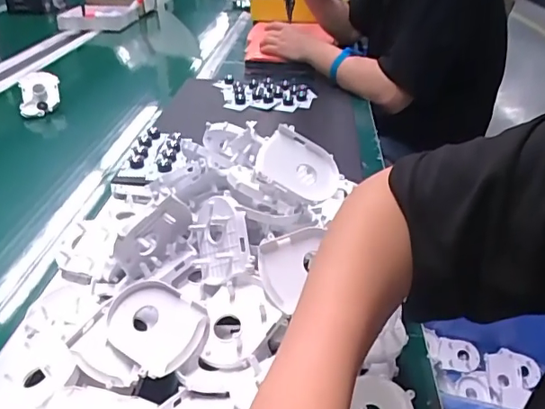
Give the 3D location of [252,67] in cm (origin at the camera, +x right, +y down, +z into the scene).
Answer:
(-4.6, -30.8, 113.7)

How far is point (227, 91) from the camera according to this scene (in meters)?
1.035

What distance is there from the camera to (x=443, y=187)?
0.319m

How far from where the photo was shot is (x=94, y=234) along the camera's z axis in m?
0.561

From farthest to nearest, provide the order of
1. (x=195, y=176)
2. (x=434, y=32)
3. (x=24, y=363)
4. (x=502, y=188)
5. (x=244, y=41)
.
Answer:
(x=244, y=41) → (x=434, y=32) → (x=195, y=176) → (x=24, y=363) → (x=502, y=188)

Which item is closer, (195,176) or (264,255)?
(264,255)

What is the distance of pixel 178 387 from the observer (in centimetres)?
40.4

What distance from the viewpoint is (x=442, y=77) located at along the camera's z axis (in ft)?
3.353

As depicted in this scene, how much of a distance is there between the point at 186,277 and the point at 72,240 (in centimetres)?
14.9

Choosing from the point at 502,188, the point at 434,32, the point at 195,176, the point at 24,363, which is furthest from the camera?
the point at 434,32

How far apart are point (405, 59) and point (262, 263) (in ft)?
2.188

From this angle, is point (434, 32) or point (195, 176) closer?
point (195, 176)

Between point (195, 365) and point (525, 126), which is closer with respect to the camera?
point (525, 126)

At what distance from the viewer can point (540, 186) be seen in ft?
0.886

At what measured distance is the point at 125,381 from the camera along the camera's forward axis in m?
0.405

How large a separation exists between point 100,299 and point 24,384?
104 mm

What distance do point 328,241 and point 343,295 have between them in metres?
0.049

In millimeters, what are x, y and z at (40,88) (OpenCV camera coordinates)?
(-423, -210, 921)

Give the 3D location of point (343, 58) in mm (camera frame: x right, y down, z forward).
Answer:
(140, -290, 1003)

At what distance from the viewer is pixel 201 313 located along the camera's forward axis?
42.4cm

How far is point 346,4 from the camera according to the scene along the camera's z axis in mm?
1277

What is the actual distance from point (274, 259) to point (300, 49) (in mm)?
751

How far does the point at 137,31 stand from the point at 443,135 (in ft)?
3.490
